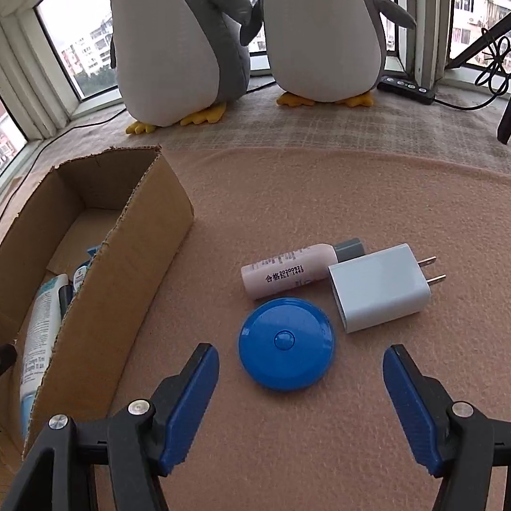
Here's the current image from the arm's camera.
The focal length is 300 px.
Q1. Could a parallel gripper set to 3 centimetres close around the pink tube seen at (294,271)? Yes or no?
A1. Yes.

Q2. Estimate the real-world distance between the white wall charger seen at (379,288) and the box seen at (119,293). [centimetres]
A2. 14.1 centimetres.

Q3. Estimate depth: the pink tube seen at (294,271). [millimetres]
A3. 164 millimetres.

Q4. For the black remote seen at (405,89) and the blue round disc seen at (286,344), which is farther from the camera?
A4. The black remote.

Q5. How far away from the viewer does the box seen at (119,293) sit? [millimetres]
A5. 147 millimetres.

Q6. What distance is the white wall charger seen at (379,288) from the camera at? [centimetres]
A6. 14.7 centimetres.

